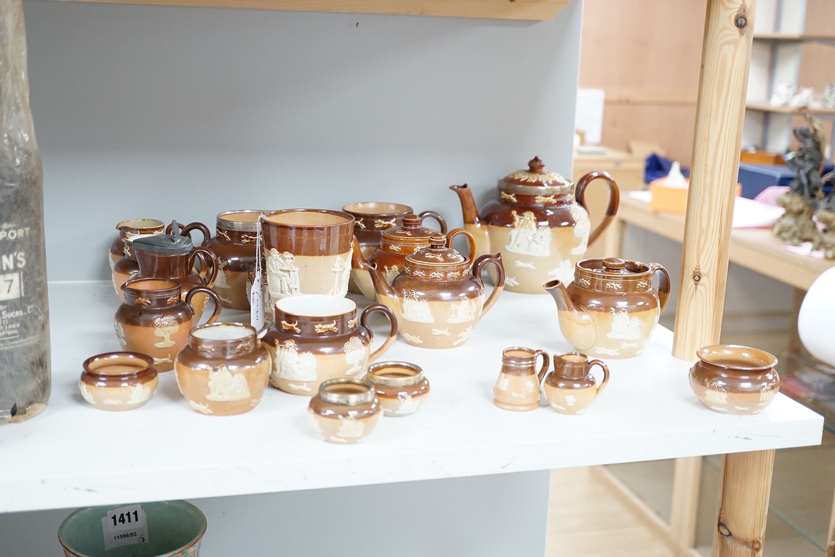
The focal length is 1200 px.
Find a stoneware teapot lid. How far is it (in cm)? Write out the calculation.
Location: (535, 180)
Opposite edges: (498, 180), (573, 184)
Span in pixels = √((573 − 498)² + (184 − 180)²) = 75 px
Real span ≈ 9.3 cm
Distance = focal length × real span ÷ span in pixels = 1200 × 9.3 ÷ 75 = 148.8 cm
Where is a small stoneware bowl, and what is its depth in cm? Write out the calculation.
Location: (735, 379)
Opposite edges: (690, 372), (779, 385)
Span in pixels = √((779 − 690)² + (385 − 372)²) = 90 px
Real span ≈ 9.0 cm
Distance = focal length × real span ÷ span in pixels = 1200 × 9.0 ÷ 90 = 120.0 cm
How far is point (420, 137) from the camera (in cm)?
158.4
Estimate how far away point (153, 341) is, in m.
1.233
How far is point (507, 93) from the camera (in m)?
1.587
